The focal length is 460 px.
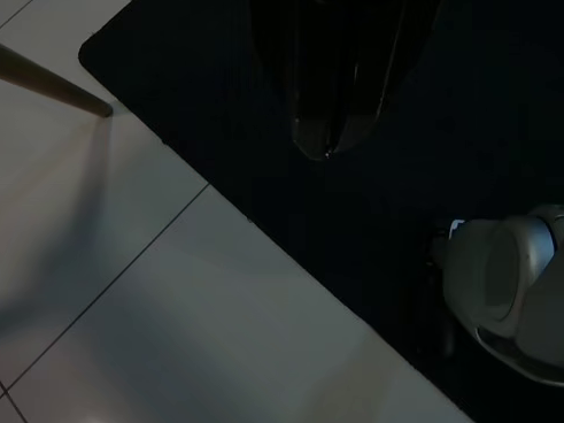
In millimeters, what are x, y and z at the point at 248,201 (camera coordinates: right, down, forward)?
(-50, -16, 695)

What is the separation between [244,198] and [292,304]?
0.176 m

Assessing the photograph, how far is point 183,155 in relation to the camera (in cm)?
73.2

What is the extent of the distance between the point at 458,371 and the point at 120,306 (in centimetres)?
49.3

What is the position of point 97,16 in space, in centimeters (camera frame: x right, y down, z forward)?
(-33.8, -35.6, 82.5)

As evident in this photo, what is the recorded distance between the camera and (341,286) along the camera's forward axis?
0.628 meters

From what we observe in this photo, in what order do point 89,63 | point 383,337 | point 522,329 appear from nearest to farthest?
point 522,329 → point 383,337 → point 89,63

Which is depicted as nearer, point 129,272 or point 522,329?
point 522,329

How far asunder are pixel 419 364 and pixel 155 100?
60.0 cm

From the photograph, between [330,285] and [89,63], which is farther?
[89,63]

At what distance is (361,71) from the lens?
7.1 cm

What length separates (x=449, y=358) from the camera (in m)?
0.578

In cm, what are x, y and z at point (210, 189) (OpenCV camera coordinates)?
(-11.1, -3.6, 71.7)

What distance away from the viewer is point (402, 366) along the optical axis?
58.9cm

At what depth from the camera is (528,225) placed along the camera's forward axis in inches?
10.69

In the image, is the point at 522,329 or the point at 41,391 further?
the point at 41,391

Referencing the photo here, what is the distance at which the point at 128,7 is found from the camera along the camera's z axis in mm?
858

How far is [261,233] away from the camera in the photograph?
0.679 meters

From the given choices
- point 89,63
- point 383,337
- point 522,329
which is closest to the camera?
point 522,329

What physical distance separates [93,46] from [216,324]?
0.562 metres

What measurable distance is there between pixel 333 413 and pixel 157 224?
0.377m

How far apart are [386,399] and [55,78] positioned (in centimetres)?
62.4

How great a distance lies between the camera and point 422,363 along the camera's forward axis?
58.3cm
